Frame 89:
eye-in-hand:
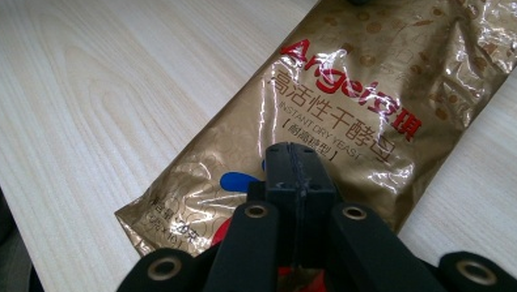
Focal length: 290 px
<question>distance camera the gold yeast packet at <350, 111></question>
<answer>110 mm</answer>
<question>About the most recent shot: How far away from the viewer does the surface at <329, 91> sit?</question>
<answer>113 mm</answer>
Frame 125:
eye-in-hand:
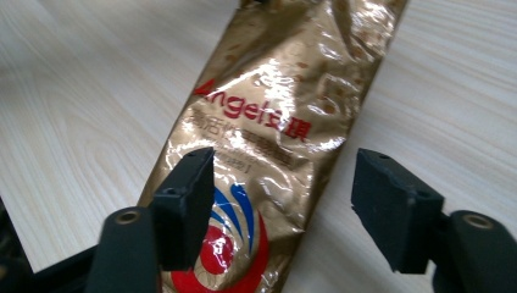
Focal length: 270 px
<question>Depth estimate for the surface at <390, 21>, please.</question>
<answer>129 mm</answer>
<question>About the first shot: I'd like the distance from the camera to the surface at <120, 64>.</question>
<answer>169 mm</answer>
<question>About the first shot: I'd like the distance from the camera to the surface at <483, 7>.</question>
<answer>117 mm</answer>
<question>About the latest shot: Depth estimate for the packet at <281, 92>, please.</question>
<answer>135 mm</answer>
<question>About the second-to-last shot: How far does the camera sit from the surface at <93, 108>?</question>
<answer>160 mm</answer>
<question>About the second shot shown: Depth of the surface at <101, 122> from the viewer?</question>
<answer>204 mm</answer>
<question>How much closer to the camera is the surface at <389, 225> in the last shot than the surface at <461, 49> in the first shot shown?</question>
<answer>41 mm</answer>
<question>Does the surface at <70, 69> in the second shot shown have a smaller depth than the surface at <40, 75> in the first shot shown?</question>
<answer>no</answer>
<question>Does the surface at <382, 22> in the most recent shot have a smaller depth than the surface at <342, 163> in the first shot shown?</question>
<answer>no</answer>
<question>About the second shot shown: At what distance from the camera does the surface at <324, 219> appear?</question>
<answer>139 mm</answer>
